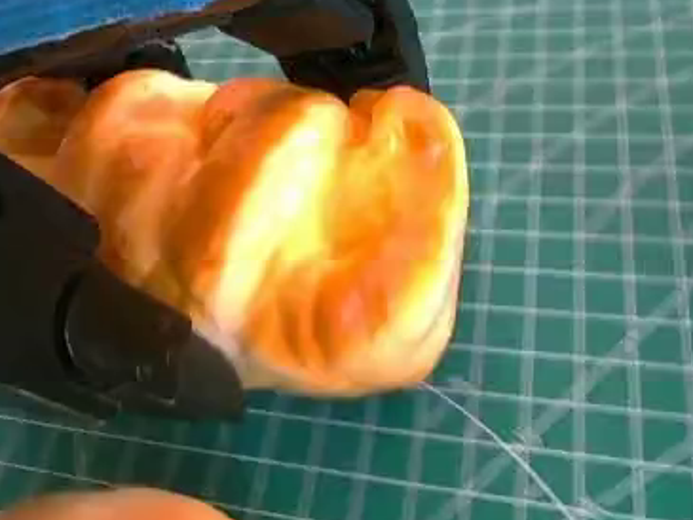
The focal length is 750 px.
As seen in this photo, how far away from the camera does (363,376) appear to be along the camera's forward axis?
0.12m

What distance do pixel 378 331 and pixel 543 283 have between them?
2.33 inches

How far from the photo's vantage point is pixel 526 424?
0.477 feet

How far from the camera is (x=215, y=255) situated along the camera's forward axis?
116 mm

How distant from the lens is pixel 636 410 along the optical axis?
14.4cm

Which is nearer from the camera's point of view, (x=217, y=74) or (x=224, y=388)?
(x=224, y=388)

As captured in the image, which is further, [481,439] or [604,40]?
[604,40]

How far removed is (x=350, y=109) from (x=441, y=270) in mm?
32

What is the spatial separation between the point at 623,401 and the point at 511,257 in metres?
0.04

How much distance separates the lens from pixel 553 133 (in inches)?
7.27

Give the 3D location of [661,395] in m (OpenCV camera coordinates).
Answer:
(0.058, 0.025, 0.145)

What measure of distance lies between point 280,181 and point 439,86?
95 millimetres

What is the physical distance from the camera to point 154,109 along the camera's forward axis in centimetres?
11.9

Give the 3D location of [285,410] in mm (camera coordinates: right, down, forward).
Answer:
(-13, 30, 154)

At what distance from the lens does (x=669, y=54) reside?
7.61 inches

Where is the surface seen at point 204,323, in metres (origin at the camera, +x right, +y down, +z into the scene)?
(-0.023, 0.010, 0.119)

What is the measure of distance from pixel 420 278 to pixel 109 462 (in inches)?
3.20

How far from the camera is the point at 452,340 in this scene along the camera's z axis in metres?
0.16

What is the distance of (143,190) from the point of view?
120 mm

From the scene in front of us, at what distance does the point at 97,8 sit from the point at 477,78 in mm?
150

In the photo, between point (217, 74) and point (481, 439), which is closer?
point (481, 439)
